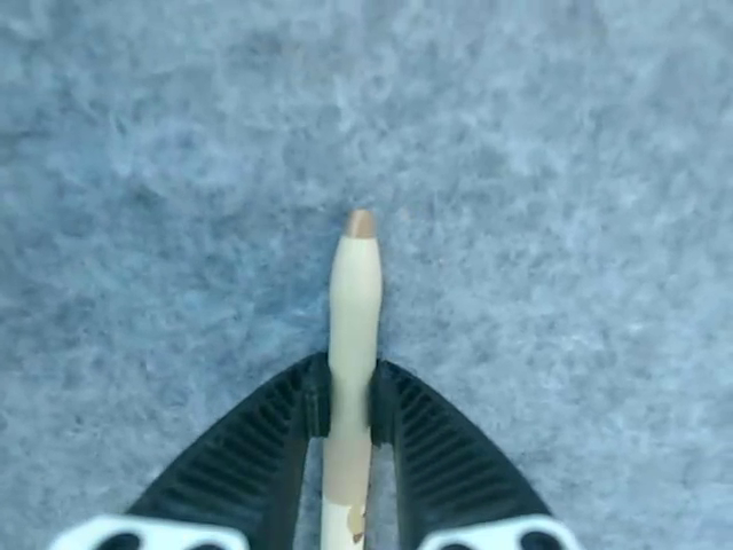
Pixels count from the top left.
Q1. the depth at the cream wooden pencil @ (353,288)?
A: 23 centimetres
B: 11 centimetres
A1. B

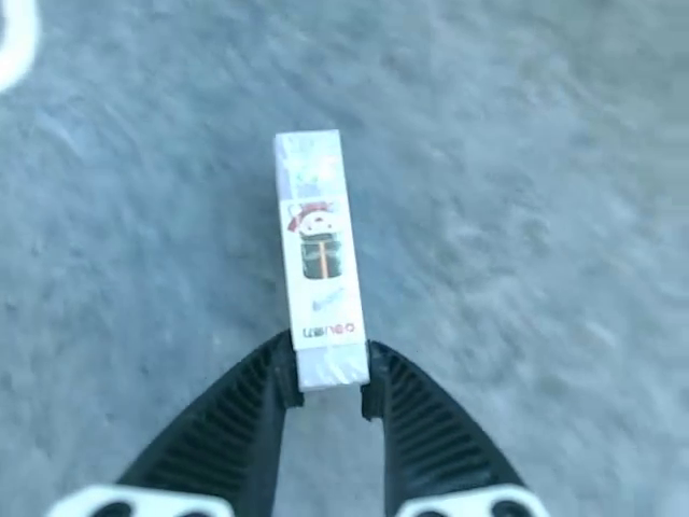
Q2. the depth at the small white box @ (314,242)?
A: 11 centimetres
B: 6 centimetres
A2. A

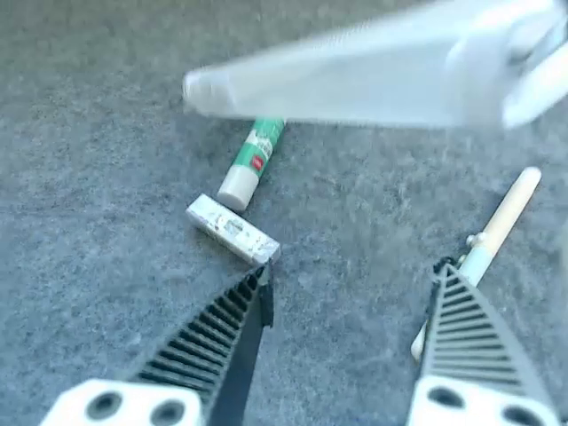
Q3. the depth at the green-and-white glue stick @ (250,163)?
A: 44 centimetres
B: 26 centimetres
C: 15 centimetres
D: 75 centimetres
A3. B

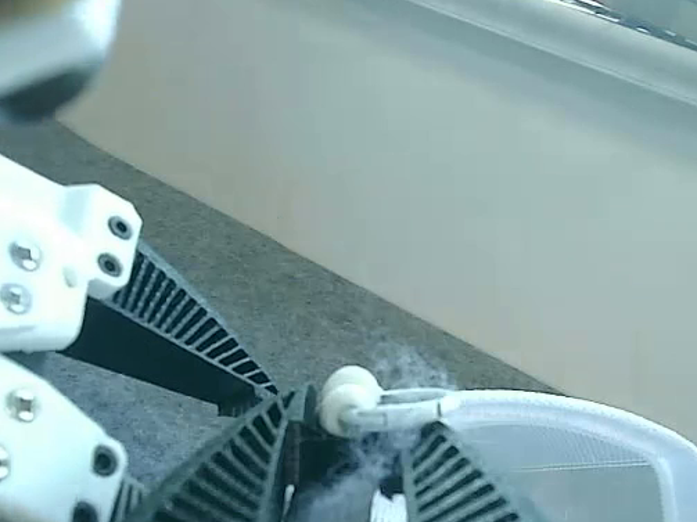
Q4. the depth at the spot at pixel (169,110)?
A: 36 centimetres
B: 63 centimetres
A4. B

